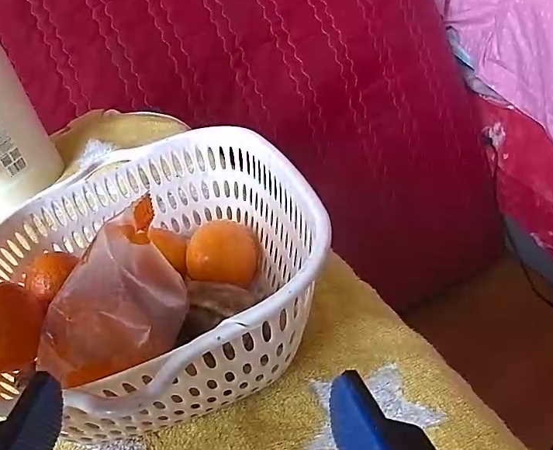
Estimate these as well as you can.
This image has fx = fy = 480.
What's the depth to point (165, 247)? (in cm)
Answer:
About 24.8 centimeters.
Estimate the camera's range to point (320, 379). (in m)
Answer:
Estimated at 0.202 meters.
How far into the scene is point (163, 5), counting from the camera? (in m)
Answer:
Approximately 0.819 meters.
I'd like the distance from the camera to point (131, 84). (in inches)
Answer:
Roughly 32.8 inches from the viewpoint.
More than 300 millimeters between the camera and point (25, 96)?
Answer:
yes
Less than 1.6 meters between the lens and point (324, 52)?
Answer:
yes
